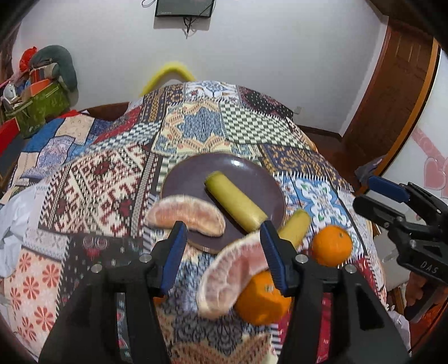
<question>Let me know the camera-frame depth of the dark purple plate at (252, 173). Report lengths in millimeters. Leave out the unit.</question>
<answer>312</answer>
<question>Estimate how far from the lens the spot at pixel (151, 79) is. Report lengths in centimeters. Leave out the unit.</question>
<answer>113.3</answer>
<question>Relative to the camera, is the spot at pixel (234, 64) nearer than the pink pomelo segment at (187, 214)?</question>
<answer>no</answer>
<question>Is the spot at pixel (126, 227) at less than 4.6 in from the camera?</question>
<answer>no</answer>
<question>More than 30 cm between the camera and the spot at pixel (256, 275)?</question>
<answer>no</answer>
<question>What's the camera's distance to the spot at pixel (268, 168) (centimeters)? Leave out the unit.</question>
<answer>34.4</answer>
